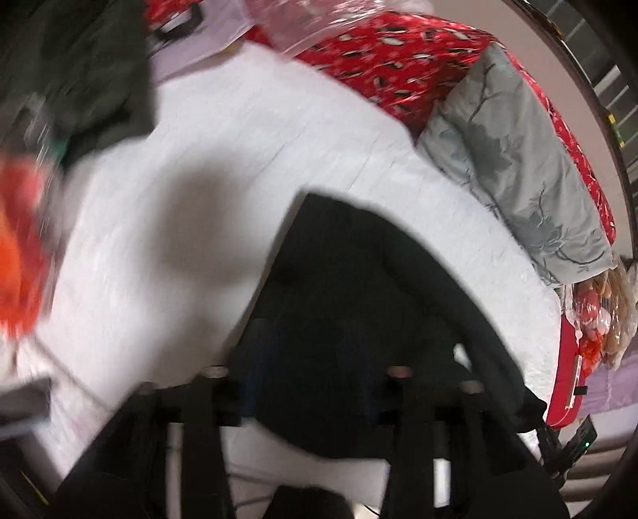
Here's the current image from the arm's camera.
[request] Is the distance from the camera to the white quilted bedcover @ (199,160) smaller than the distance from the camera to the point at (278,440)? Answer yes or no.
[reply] No
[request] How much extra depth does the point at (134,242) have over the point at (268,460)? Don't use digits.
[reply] Twenty-four millimetres
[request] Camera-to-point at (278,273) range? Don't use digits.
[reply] Two hundred seventeen millimetres
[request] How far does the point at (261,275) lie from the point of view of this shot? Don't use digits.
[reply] Two hundred sixteen millimetres
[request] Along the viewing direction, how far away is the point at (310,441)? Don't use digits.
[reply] One hundred seventy-four millimetres
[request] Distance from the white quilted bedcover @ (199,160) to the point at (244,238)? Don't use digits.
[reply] One hundred eight millimetres
